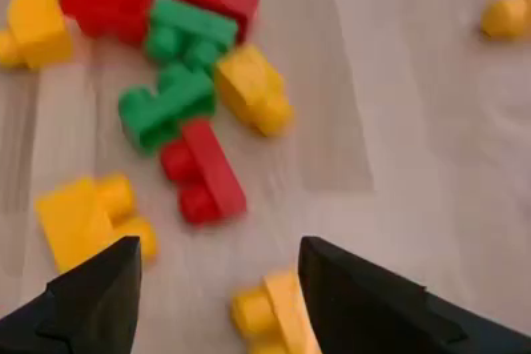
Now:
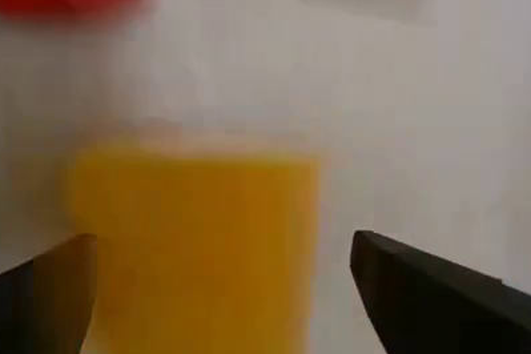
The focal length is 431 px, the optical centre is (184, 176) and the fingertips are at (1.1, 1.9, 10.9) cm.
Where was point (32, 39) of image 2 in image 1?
[210, 238]
